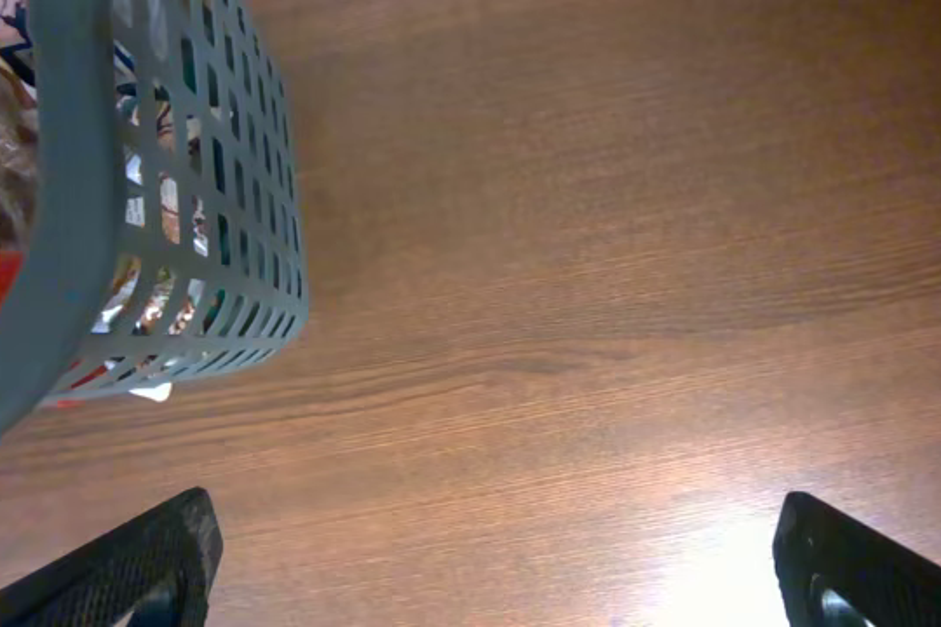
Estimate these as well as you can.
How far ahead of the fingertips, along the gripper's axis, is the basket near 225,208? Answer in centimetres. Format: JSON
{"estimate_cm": 17.0}

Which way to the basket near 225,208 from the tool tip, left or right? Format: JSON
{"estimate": "left"}

